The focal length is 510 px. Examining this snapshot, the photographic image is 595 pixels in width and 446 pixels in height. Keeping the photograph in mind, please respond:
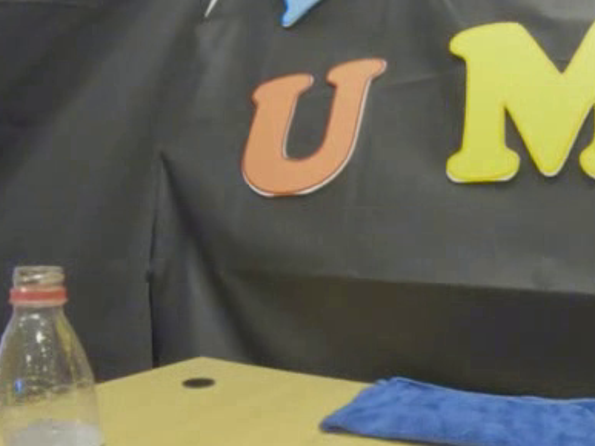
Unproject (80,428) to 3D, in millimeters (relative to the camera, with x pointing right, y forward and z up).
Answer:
(-127, 226, -109)

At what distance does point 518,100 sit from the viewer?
26.51 inches

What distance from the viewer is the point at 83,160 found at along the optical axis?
115.1cm

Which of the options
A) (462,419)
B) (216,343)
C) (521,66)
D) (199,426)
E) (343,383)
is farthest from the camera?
(216,343)

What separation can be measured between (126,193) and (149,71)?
15.14 inches

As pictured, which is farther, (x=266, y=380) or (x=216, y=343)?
(x=216, y=343)

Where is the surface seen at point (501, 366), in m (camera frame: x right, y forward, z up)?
(0.282, 0.611, -0.226)

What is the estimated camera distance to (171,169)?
3.948 ft

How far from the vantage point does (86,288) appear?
1.114m

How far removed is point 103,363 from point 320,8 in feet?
3.424

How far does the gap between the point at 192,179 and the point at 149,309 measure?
0.372m

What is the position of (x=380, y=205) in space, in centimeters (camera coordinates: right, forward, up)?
(13.5, 80.2, 3.3)

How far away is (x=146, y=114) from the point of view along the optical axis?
49.44 inches

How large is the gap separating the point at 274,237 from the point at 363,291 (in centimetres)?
23.8

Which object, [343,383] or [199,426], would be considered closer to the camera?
[199,426]

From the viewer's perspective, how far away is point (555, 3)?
657 mm

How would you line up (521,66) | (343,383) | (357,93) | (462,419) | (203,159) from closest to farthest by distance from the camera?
(462,419), (521,66), (343,383), (357,93), (203,159)

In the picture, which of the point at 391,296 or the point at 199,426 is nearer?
the point at 199,426

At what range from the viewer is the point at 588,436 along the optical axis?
394 mm

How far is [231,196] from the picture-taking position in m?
1.053

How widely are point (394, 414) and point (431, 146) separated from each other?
47.4cm

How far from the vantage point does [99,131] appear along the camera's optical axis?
1.179 metres

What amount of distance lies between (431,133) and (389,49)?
24.7cm
